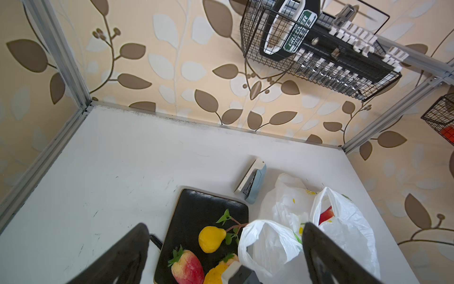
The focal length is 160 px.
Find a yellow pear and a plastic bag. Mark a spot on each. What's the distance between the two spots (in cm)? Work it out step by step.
Yellow pear: pixel (211, 236), depth ≈ 36.4 cm
Plastic bag: pixel (347, 228), depth ≈ 36.1 cm
Gap across the image ≈ 31.1 cm
Depth gap = 36.4 - 36.1 = 0.3 cm
Straight-line distance = √(gap across the image² + depth gap²) = √(31.1² + 0.3²) = 31.1 cm
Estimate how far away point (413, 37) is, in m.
0.466
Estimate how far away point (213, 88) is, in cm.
57.2
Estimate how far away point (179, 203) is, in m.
0.420
